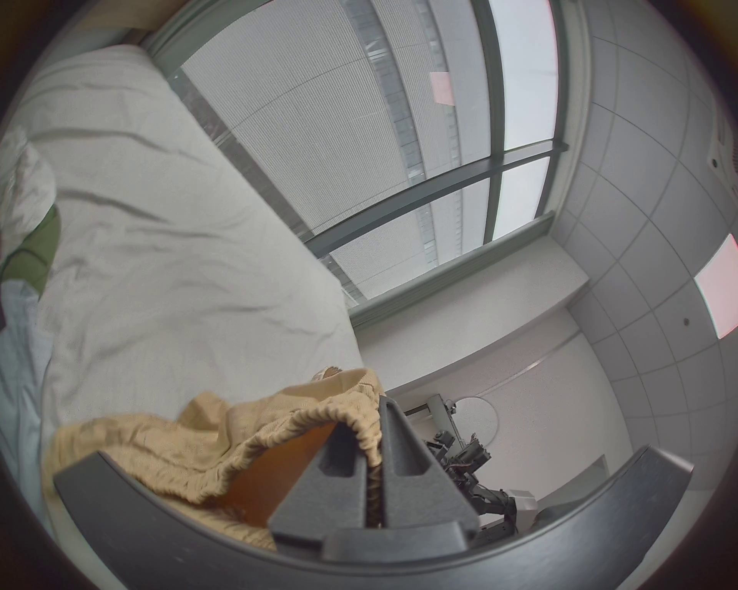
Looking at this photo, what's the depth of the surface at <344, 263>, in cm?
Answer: That's 161.8 cm.
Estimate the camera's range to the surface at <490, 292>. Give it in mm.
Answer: Close to 1960 mm.
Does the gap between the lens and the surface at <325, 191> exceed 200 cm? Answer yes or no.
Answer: No.
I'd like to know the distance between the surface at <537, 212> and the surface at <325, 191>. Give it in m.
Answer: They're about 2.448 m apart.
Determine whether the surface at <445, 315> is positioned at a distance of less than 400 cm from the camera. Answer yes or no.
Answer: Yes.
